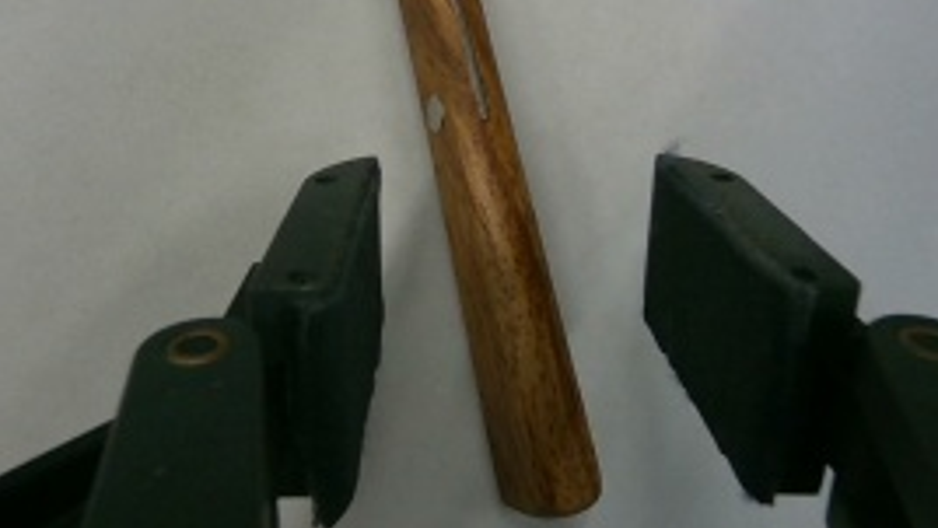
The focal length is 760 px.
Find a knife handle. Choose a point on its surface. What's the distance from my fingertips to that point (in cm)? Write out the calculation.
Where the fingertips would meet: pixel (519, 215), depth ≈ 11.4 cm
Knife handle: pixel (540, 442), depth ≈ 10.4 cm
Ahead = object depth - fingertip depth = 10.4 - 11.4 = -1.0 cm
Right of the fingertips ≈ 0.2 cm
Down from the fingertips ≈ 3.0 cm
Distance = √(ahead² + right² + down²) = √((-1.0)² + 0.2² + 3.0²) = 3.2 cm
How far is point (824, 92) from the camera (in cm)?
13.9
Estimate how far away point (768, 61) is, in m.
0.14
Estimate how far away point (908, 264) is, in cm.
13.1
